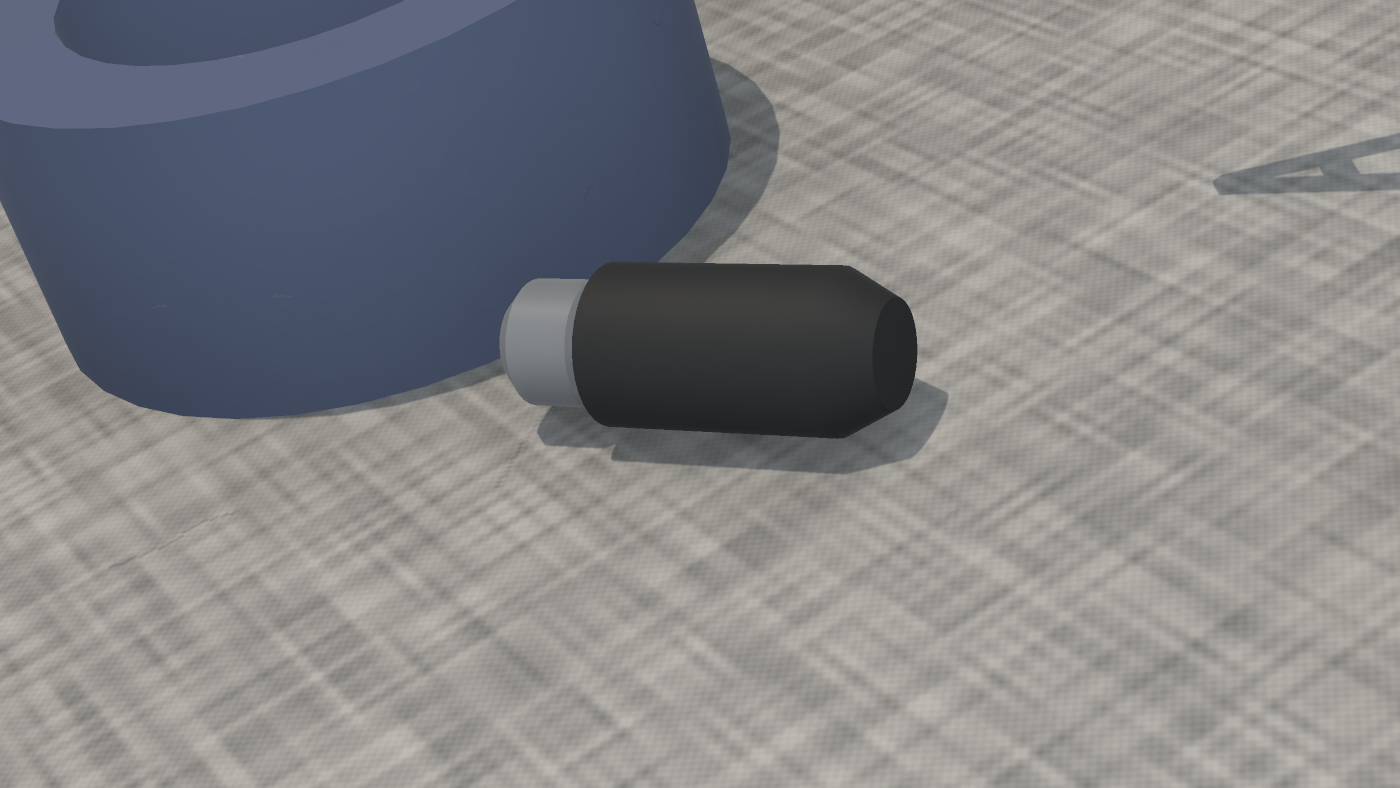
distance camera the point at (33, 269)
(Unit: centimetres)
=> 36.5 centimetres
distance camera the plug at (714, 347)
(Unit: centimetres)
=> 30.1 centimetres
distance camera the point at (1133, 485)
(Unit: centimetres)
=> 28.6 centimetres
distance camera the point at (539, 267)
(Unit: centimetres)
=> 34.3 centimetres
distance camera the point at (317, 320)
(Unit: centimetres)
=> 33.8 centimetres
